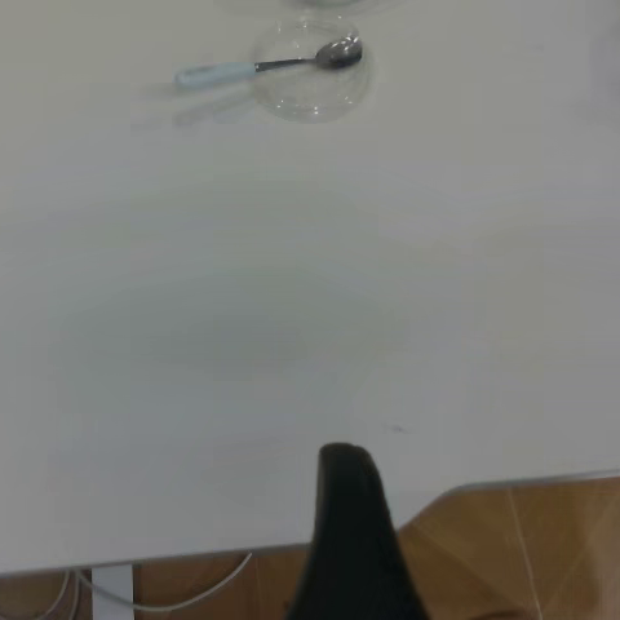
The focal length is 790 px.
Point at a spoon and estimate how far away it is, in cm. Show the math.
Location: (344, 52)
Edge pixels: (179, 86), (361, 48)
Size in the image = √((361 − 179)² + (86 − 48)²) = 186 px
Actual size ≈ 13.3 cm
Distance from the camera = focal length × actual size ÷ size in the image = 790 × 13.3 ÷ 186 = 56.5 cm
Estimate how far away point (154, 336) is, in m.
0.491
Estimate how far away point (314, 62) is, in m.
0.571
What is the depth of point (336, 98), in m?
0.558
